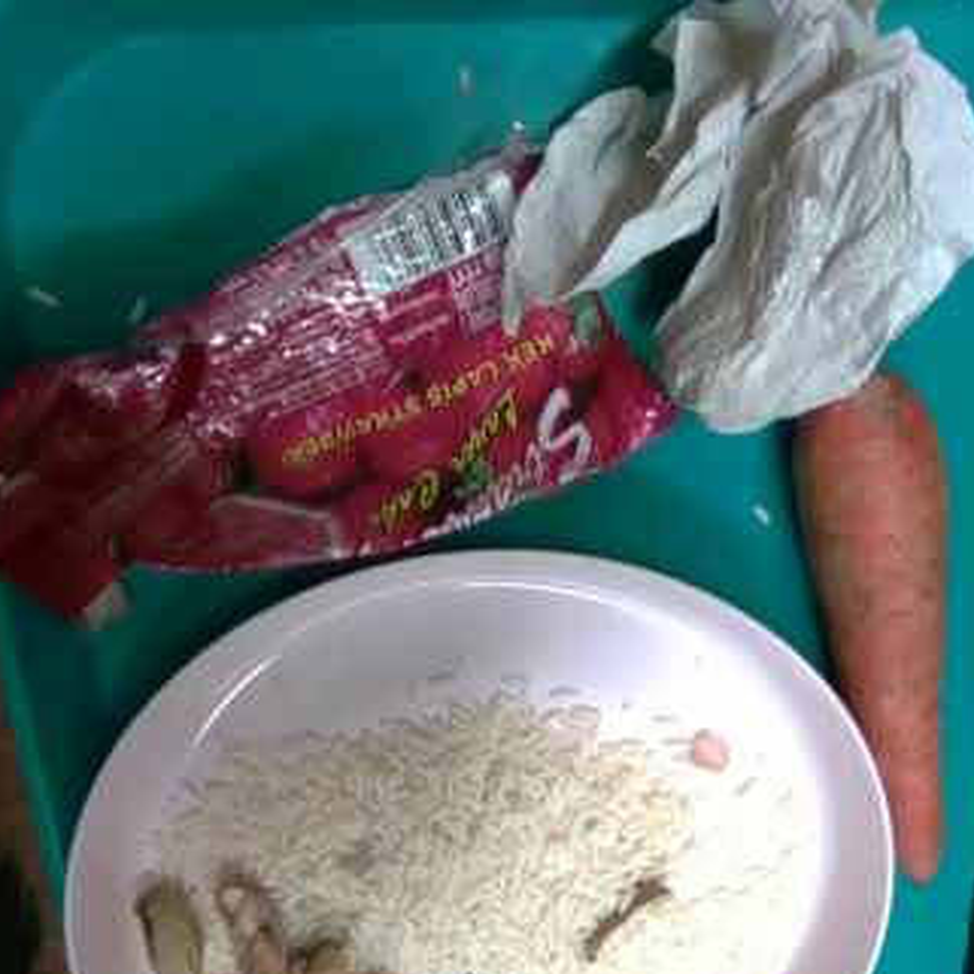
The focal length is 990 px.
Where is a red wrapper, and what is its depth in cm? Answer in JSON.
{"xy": [329, 420], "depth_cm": 18.3}
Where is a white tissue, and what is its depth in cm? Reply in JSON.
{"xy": [814, 138], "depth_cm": 13.9}
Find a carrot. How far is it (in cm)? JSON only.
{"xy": [869, 459], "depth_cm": 19.0}
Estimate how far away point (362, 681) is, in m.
0.215
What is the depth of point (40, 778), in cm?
20.6
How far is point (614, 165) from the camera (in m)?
0.166
